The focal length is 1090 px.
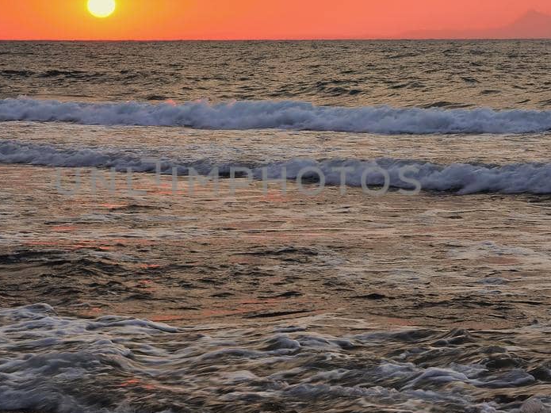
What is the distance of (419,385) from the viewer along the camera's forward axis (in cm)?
588

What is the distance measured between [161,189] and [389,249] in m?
5.67

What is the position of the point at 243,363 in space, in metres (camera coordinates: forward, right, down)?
(6.34, -0.18, 0.91)

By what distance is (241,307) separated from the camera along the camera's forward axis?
25.7ft

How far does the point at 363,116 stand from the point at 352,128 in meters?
1.30

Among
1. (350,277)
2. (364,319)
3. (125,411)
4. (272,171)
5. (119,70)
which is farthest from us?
(119,70)

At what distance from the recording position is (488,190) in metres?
15.4

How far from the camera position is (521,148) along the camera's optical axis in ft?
67.7

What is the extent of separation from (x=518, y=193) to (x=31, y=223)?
6.87 meters

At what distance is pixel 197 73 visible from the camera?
57.1 metres

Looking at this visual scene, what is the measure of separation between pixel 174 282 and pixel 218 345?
1.98 meters

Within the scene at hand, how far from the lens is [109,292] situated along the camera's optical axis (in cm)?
828

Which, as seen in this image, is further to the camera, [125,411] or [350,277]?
[350,277]

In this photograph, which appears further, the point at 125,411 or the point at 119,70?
the point at 119,70

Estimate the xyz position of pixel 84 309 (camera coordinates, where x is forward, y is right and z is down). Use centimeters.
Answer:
(776, -136, 73)

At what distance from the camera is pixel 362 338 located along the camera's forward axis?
6830mm

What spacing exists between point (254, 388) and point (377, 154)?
1420 centimetres

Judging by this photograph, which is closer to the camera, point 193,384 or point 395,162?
point 193,384

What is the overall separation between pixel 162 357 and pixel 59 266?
9.75 ft

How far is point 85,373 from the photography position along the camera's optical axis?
20.1 feet

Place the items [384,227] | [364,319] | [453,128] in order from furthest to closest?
[453,128]
[384,227]
[364,319]

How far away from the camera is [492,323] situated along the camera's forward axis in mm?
7260

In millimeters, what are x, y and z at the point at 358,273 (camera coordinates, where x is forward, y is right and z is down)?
(9042, 684, 554)
